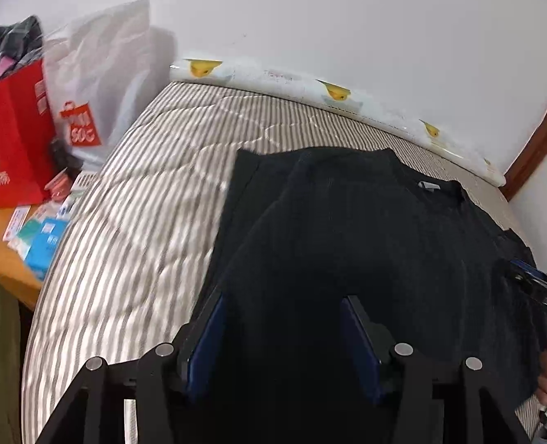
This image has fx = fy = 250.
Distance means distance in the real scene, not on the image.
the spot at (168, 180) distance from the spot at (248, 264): 12.0 centimeters.
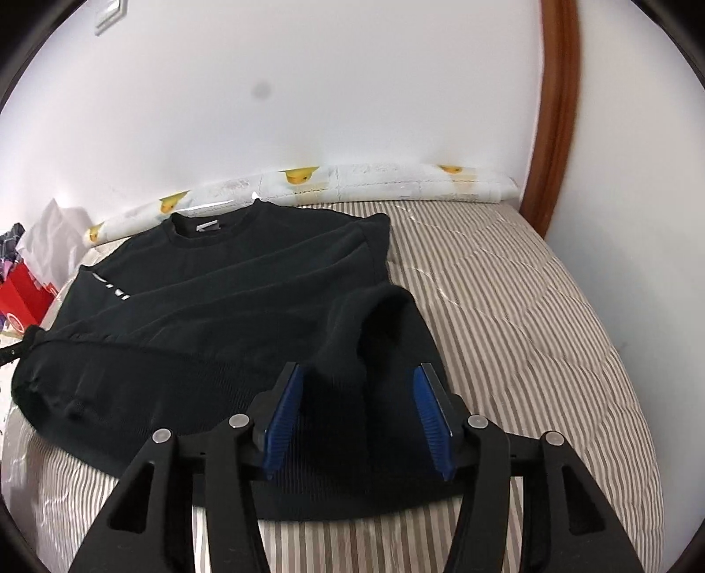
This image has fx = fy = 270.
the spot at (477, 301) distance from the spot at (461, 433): 20.5 centimeters.
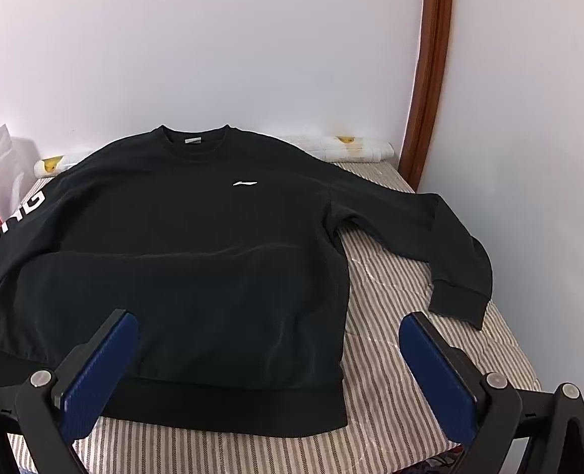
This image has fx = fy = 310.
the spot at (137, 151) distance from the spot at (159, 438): 58.3 centimeters.
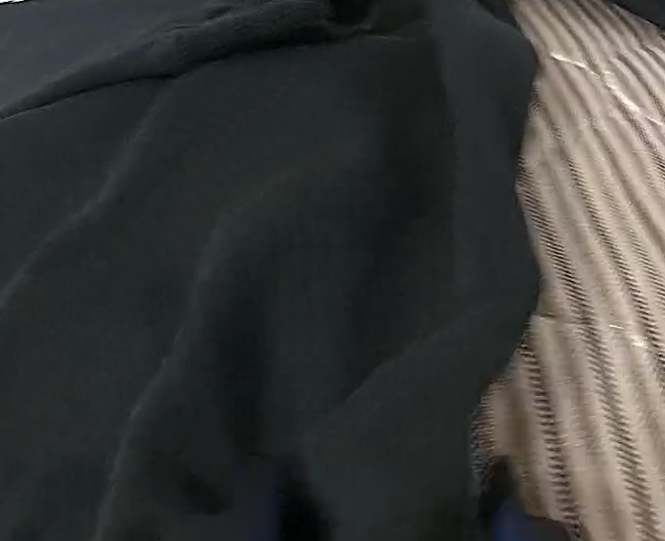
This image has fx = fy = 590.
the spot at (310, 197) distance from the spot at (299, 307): 3.4 centimeters.
